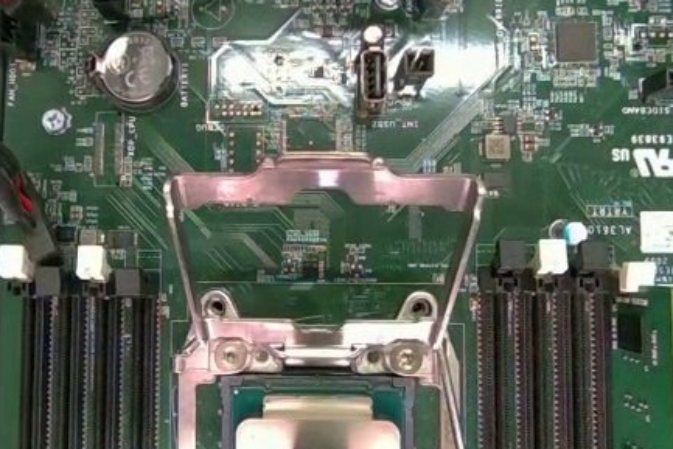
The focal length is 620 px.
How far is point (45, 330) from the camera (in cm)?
16.9
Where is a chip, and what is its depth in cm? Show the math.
Pixel: (577, 36)
Edge pixels: (557, 42), (596, 42)
Size in pixels = 596 - 557 = 39 px
Real size ~ 1.1 cm
Depth = focal length * real size / size in pixels = 620 * 1.1 / 39 = 17.5 cm
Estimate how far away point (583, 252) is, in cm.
15.0
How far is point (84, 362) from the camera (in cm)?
16.8
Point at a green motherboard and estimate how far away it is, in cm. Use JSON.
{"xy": [608, 111], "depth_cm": 16.9}
